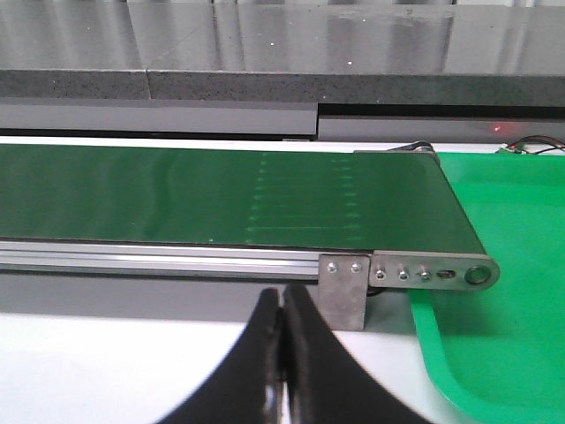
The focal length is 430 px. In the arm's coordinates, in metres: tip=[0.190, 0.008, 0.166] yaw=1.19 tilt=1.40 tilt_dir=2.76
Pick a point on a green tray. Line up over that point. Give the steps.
Green tray: pixel (503, 336)
Spot straight below the gripper: below the image
Offset right in the image ≈ 0.156 m
Offset up in the image ≈ 0.138 m
Image right, in the arm's axes = (cos(yaw), sin(yaw)) = (cos(1.19), sin(1.19)) = (0.372, 0.928)
Image up, in the arm's axes = (-sin(yaw), cos(yaw)) = (-0.928, 0.372)
Move = offset right × image right + offset up × image up = 0.156 × (0.372, 0.928) + 0.138 × (-0.928, 0.372) = (-0.070, 0.196) m
Target = tip + move = (0.190, 0.008) + (-0.070, 0.196) = (0.120, 0.204) m
Distance to move = √((-0.070)² + 0.196²) = 0.208 m
Lined up before moving (within 0.02 m)? 0.208 ≥ 0.02, so no
